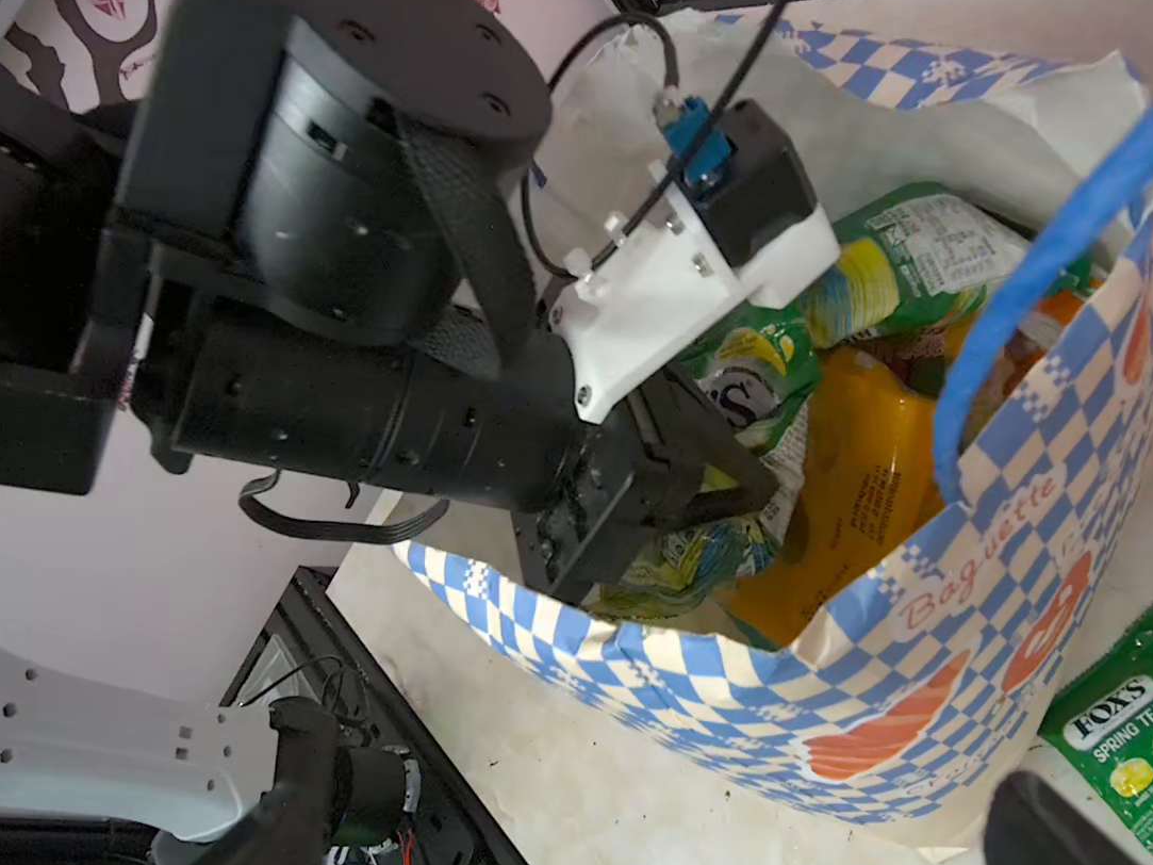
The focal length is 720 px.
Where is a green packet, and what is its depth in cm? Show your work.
Position in the image: (932, 250)
Opposite edges: (879, 198), (935, 327)
Size in the image = √((935 − 879)² + (327 − 198)²) = 141 px
Real size ≈ 6.8 cm
Distance from the camera = focal length × real size ÷ size in the image = 720 × 6.8 ÷ 141 = 34.7 cm
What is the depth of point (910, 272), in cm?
32.3
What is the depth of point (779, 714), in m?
0.182
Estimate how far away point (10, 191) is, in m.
0.157
